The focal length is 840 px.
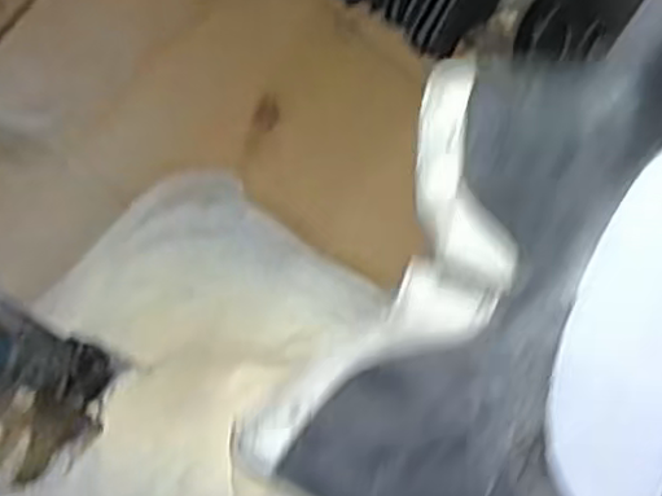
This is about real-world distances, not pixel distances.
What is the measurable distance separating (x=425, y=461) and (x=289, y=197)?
0.407 meters

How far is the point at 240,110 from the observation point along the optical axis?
2.442 ft

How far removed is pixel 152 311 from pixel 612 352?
0.457 m

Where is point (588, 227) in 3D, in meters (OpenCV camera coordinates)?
(0.119, -0.011, 0.373)

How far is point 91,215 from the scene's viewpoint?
764 mm

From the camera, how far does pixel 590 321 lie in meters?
0.358

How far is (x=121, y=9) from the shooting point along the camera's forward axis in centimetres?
71.2

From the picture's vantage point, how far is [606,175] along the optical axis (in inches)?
14.77

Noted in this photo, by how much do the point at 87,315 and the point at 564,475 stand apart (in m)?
0.502

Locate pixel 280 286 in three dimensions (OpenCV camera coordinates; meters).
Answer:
(-0.034, 0.033, 0.718)

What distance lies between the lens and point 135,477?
2.379 ft

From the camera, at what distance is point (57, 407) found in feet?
1.313

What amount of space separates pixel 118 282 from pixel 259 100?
0.612ft

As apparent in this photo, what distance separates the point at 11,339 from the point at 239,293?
13.22 inches

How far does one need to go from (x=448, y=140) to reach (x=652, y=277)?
0.140 metres

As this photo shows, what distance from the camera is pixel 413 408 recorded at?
367 millimetres

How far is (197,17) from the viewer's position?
0.747 meters

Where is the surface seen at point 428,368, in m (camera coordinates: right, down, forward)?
(0.045, 0.054, 0.378)
